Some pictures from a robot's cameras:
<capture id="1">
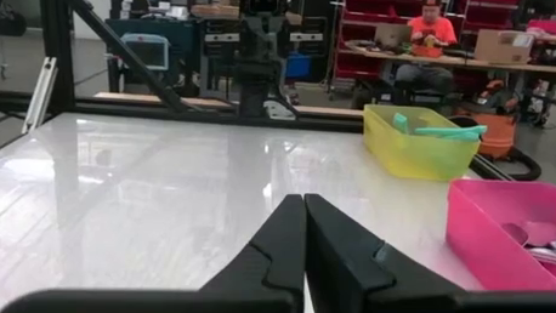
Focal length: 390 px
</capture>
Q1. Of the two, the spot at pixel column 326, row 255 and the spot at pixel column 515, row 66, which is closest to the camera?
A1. The spot at pixel column 326, row 255

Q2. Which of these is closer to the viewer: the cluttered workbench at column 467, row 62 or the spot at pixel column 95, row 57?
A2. The cluttered workbench at column 467, row 62

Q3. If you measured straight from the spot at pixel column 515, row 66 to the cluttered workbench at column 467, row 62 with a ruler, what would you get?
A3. 0.35 metres

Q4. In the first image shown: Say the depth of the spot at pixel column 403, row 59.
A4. 3.06 metres

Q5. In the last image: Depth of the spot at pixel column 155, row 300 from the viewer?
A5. 0.03 metres

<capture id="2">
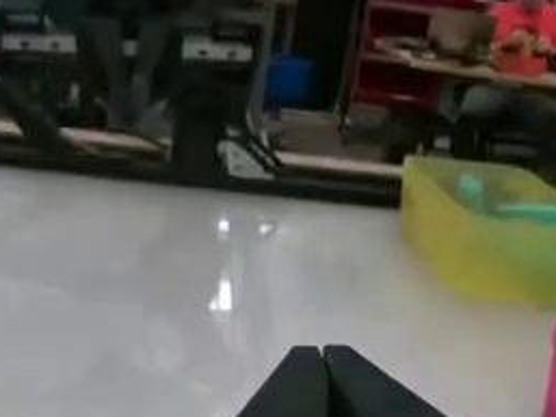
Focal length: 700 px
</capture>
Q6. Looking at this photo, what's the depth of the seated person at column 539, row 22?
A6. 3.37 metres

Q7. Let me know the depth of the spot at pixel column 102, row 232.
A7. 0.58 metres

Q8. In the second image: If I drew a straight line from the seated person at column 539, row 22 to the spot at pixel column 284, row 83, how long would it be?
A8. 1.67 metres

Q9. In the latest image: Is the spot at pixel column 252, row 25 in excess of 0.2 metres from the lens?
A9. Yes

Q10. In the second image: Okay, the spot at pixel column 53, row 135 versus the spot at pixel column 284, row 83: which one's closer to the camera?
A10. The spot at pixel column 53, row 135

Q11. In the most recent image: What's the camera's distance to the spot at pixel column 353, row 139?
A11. 4.20 metres

